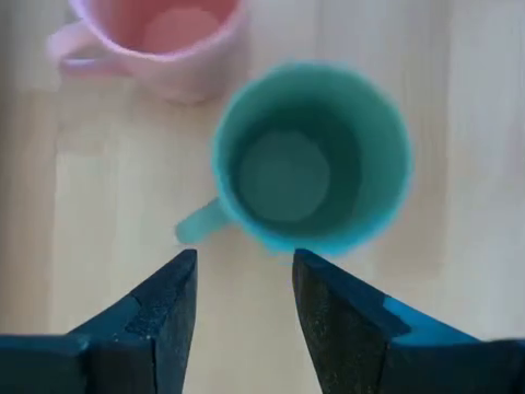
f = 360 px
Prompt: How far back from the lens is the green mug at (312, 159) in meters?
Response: 0.247 meters.

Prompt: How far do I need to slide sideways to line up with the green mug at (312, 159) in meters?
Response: Right 0.060 meters.

